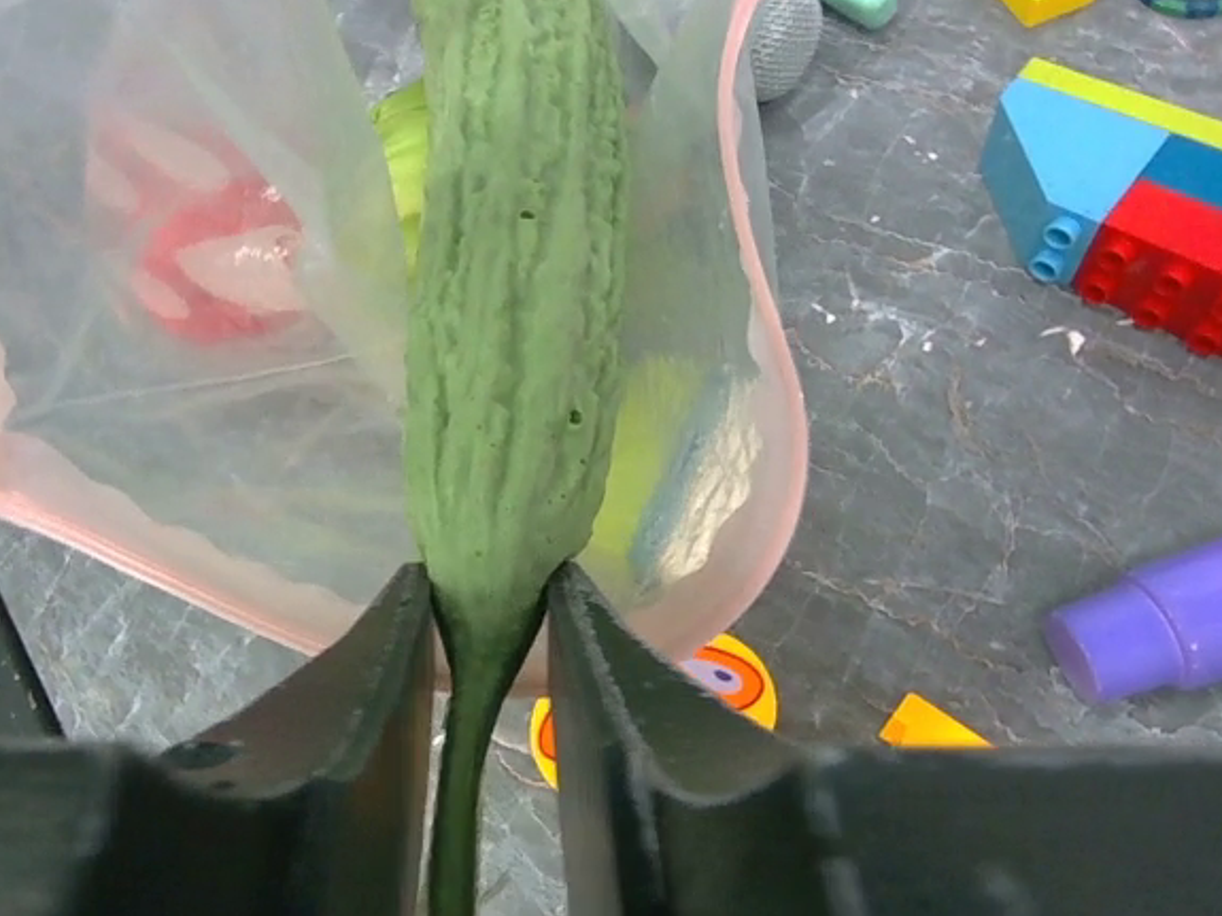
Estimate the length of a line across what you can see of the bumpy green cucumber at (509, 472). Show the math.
Real size ≈ 3.0 cm
Edge pixels: (406, 472), (606, 472)
Apparent size = 606 - 406 = 200 px
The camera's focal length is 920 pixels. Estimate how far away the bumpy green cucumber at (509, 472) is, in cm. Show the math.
Depth = focal length * real size / apparent size = 920 * 3.0 / 200 = 13.8 cm
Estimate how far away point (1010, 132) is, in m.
0.28
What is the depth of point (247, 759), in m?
0.07
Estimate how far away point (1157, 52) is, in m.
0.32
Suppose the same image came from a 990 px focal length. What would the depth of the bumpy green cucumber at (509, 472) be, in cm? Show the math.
Depth = focal length * real size / apparent size = 990 * 3.0 / 200 = 14.8 cm
